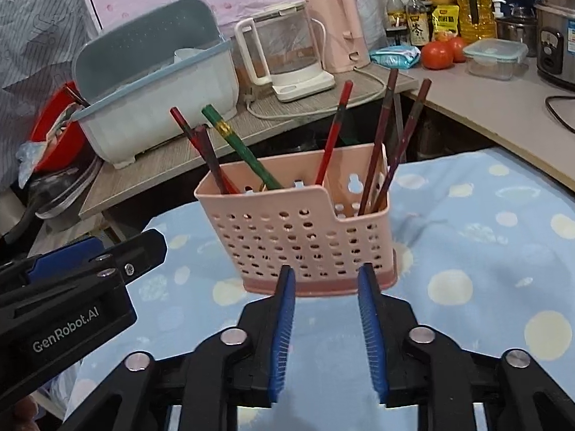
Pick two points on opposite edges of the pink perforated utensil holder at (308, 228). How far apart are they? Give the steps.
Physical size ~ 15.9 cm
Opposite edges: (286, 155), (304, 295)
Apparent size = sqrt((304 - 286)**2 + (295 - 155)**2) = 141 px
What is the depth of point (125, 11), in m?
0.655
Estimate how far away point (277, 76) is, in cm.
73.4
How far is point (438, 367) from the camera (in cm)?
6.7
